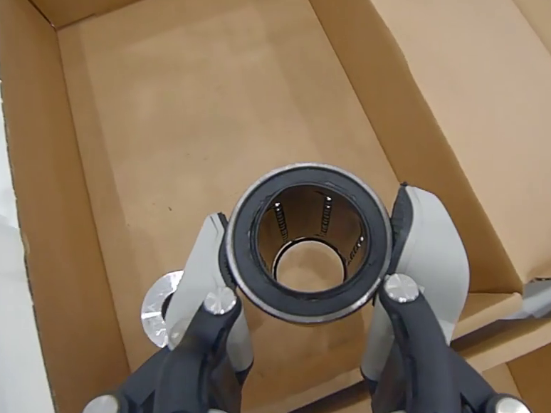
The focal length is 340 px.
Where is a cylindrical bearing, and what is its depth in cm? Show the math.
Location: (244, 252)
Endpoints: (268, 314), (349, 173)
Apparent span = √((349 - 268)² + (314 - 173)²) = 163 px
Actual span ≈ 5.2 cm
Distance = focal length × actual span / apparent span = 340 × 5.2 / 163 = 10.8 cm
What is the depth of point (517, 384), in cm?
19.4
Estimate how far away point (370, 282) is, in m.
0.103
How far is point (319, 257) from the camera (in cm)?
21.7
